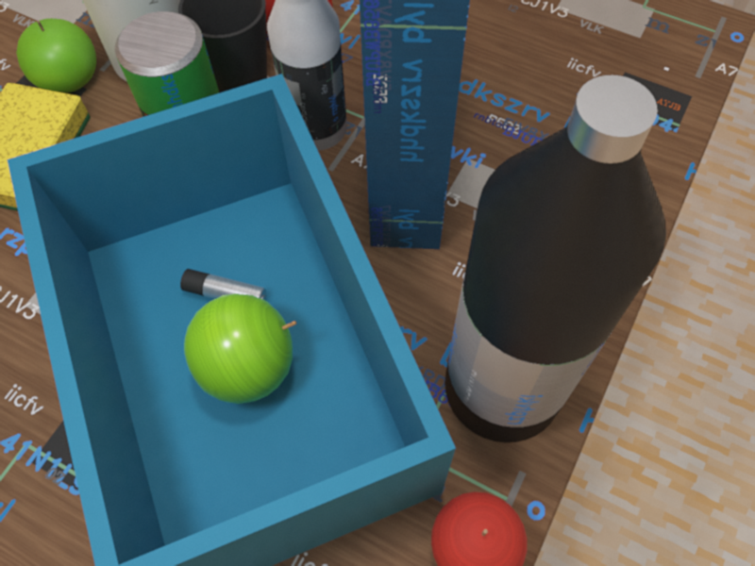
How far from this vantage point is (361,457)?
1.730 ft

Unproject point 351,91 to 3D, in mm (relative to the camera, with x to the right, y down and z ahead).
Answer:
(-24, -179, 689)

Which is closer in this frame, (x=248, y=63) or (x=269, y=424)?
(x=269, y=424)

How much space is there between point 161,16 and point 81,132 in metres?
0.159

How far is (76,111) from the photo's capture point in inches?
25.74

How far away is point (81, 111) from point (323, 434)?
36.9 cm

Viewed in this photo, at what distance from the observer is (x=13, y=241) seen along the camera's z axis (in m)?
0.618

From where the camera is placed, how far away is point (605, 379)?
555 mm

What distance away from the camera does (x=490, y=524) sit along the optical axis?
1.489 feet

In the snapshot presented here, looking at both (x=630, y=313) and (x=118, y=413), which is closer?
(x=118, y=413)

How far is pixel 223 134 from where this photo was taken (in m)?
0.554

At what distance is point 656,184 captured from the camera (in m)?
0.636

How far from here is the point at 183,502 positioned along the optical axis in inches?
20.26

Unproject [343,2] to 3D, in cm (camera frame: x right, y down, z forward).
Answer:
(-3.5, -28.3, 74.3)

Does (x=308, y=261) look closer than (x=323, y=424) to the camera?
No

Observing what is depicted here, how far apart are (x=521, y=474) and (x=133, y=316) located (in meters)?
0.319

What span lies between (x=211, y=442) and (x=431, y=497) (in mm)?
162

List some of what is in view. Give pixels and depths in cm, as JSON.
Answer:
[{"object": "battery", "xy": [216, 285], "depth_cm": 57.3}, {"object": "sponge", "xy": [34, 126], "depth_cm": 63.9}]
